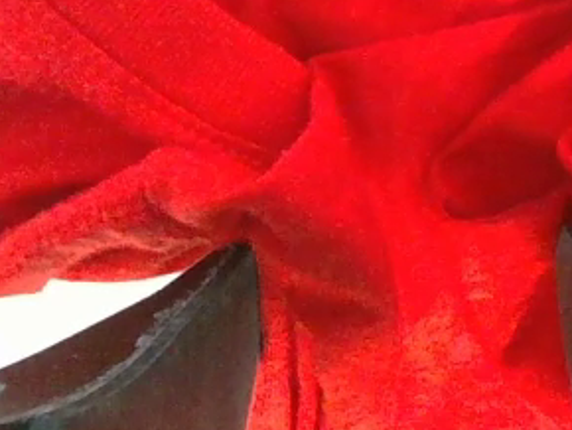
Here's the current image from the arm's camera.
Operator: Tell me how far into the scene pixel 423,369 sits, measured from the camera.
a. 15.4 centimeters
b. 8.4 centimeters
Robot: a.
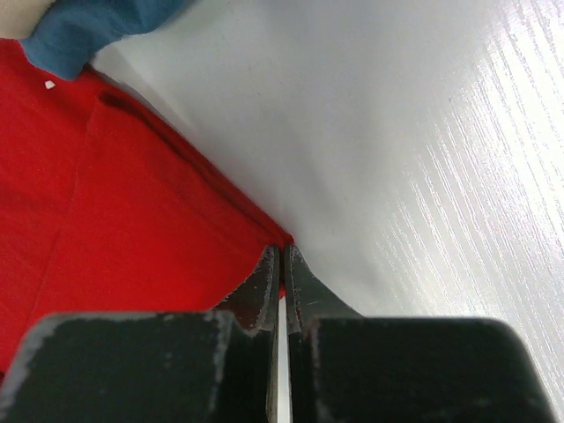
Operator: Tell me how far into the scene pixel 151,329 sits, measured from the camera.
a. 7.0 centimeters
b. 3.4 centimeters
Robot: b.
